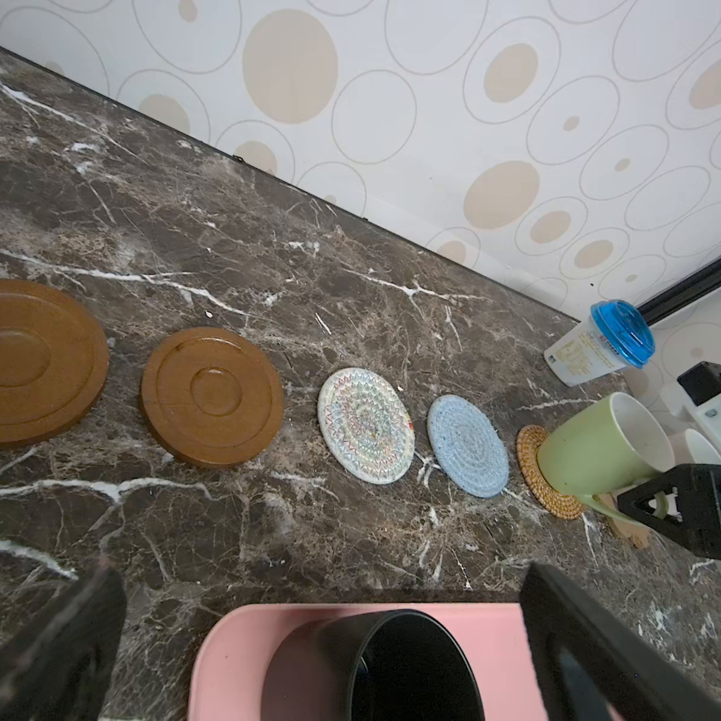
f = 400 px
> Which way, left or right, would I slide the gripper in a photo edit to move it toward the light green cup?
right
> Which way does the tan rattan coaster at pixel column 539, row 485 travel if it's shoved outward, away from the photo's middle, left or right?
right
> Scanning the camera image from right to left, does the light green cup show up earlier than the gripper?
yes
